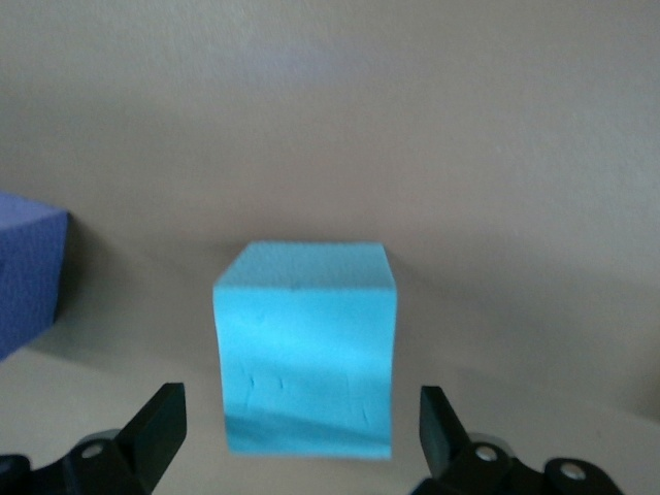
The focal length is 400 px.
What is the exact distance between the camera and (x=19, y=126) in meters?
0.170

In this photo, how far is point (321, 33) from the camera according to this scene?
6.20 inches

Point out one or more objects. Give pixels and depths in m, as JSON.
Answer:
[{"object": "block", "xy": [306, 345], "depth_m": 0.126}]

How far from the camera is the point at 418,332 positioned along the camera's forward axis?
190mm

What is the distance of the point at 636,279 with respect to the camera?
181 mm

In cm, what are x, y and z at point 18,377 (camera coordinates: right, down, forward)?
(-16.0, 6.5, 20.1)

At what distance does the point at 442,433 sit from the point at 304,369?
0.150ft

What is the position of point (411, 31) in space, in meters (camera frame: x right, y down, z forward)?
(0.031, -0.086, 0.157)

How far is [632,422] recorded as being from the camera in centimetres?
20.1

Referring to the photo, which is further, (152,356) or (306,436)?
(152,356)

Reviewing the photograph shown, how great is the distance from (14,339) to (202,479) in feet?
0.385

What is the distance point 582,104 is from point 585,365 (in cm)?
12.2

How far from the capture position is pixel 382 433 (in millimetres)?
133

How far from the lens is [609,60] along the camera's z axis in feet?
0.517

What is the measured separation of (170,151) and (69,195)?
5.2 cm

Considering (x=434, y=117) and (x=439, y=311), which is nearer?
(x=434, y=117)

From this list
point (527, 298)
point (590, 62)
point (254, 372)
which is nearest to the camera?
point (254, 372)

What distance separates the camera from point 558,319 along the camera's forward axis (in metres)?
0.187
